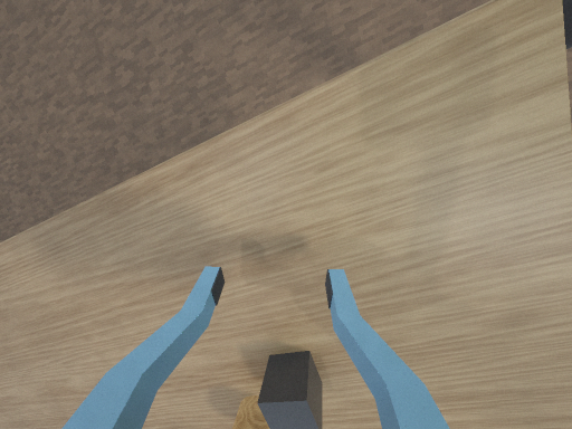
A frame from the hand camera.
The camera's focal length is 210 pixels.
Out of pixel (98, 65) and pixel (278, 182), closest to the camera is pixel (278, 182).
In this image, the depth of the block @ (292, 392) is roughly 150 millimetres.
The estimated depth of pixel (532, 18) from the camera is 97 millimetres.
Between pixel (106, 126) and pixel (293, 168), the one closer to the camera is pixel (293, 168).
As the crow flies, the block @ (292, 392) to pixel (278, 182) is 151 millimetres.
As far as I can tell, pixel (282, 60) is 875 millimetres from the camera.
As far as I can tell, pixel (167, 89) is 986 millimetres from the camera.
